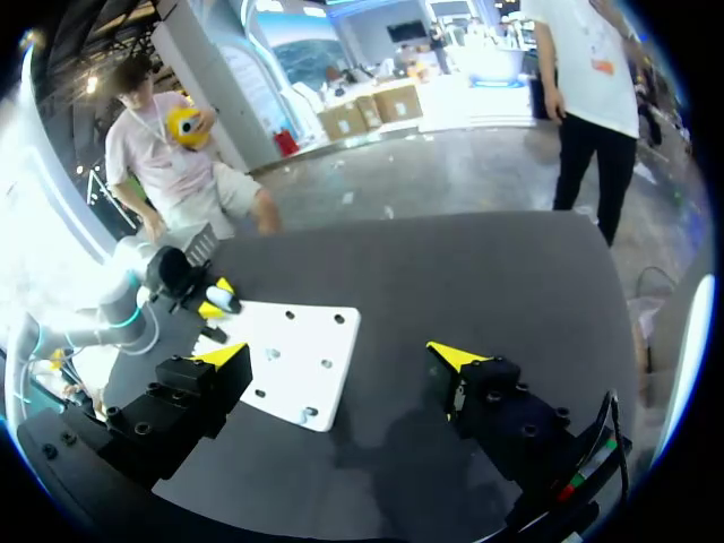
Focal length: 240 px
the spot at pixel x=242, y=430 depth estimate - 0.24 m
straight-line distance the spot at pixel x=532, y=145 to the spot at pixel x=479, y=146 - 0.57 m
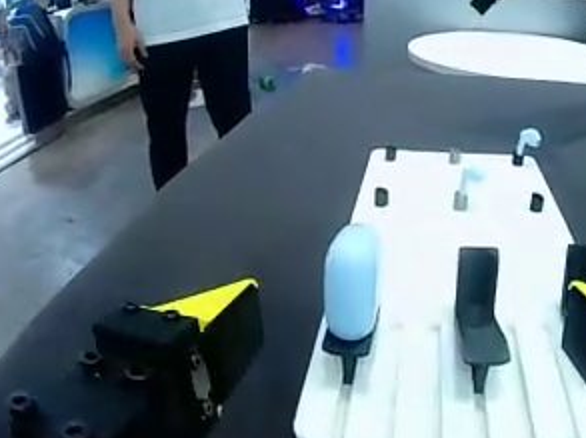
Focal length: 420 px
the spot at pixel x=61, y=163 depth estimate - 2.23 m
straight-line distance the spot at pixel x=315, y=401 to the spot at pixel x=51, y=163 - 2.57 m
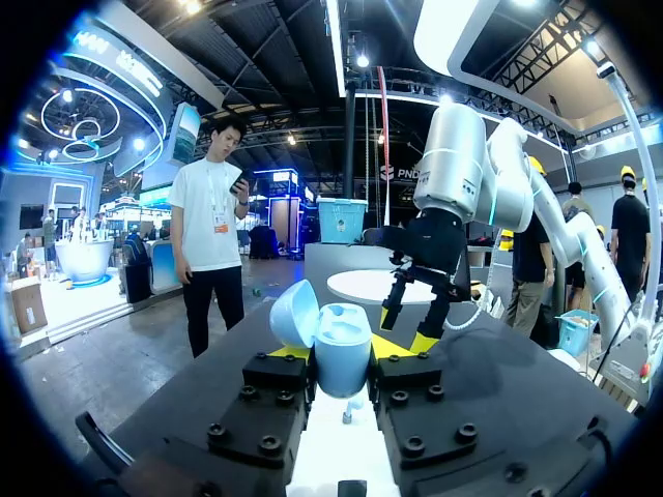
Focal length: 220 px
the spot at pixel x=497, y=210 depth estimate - 0.28 m
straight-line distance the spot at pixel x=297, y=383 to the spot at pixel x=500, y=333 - 0.52 m
